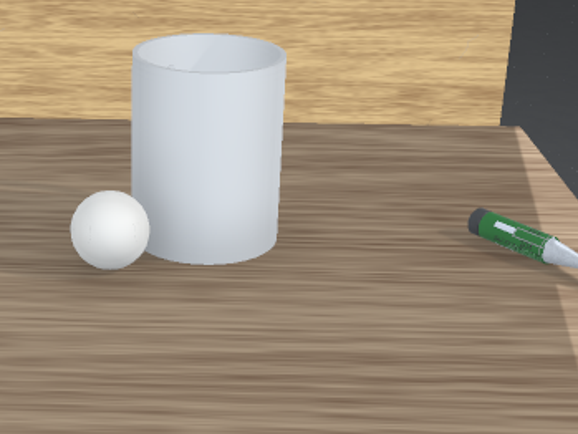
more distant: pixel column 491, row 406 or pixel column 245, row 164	pixel column 245, row 164
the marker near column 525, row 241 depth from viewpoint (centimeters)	69.2
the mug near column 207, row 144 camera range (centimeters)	64.0
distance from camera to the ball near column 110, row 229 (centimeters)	62.9
